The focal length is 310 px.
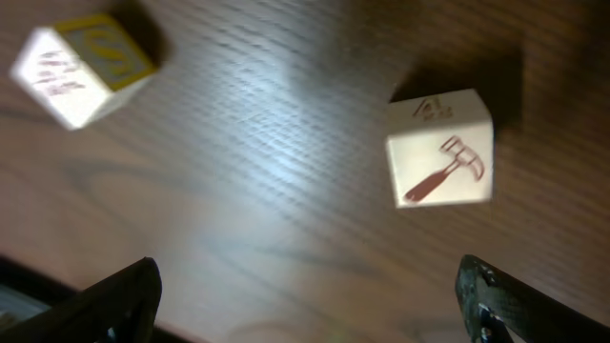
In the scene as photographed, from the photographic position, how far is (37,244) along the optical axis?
0.254 m

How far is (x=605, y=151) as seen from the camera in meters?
0.113

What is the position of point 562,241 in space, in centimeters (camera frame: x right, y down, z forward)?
(11.7, 3.2, 13.8)

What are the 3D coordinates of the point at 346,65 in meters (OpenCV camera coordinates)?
(0.017, -0.040, 0.118)

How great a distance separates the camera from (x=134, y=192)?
188 millimetres

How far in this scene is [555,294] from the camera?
15.6cm

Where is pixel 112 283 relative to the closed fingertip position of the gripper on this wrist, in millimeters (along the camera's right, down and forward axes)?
(-47, -7, -18)

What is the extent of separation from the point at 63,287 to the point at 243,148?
27.0cm

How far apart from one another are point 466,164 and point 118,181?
0.186 meters

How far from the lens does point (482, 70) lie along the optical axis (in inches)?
4.25

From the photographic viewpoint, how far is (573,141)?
114 millimetres

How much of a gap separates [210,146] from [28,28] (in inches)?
3.82

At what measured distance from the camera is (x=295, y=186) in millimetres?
156

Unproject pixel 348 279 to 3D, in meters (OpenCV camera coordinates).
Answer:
(0.028, 0.066, 0.187)

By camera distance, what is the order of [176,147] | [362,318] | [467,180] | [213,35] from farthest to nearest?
[362,318] > [176,147] > [213,35] > [467,180]

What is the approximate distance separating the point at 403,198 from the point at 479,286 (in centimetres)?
3.7

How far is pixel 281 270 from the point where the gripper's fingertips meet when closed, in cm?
10.6

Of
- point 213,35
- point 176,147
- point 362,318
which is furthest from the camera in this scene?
point 362,318

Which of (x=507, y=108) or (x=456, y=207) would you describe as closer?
(x=507, y=108)

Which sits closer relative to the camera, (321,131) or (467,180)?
(467,180)

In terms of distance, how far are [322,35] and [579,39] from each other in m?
0.082

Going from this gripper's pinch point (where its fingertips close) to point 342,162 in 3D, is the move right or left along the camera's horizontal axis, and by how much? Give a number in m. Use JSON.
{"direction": "right", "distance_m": 0.019}

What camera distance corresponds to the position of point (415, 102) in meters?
0.115

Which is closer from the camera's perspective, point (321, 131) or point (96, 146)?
point (321, 131)

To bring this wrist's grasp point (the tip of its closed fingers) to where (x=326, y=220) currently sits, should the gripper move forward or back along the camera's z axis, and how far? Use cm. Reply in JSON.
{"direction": "forward", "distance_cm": 6.9}

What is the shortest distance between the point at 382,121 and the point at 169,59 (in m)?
0.095

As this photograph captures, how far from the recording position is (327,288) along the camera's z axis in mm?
196
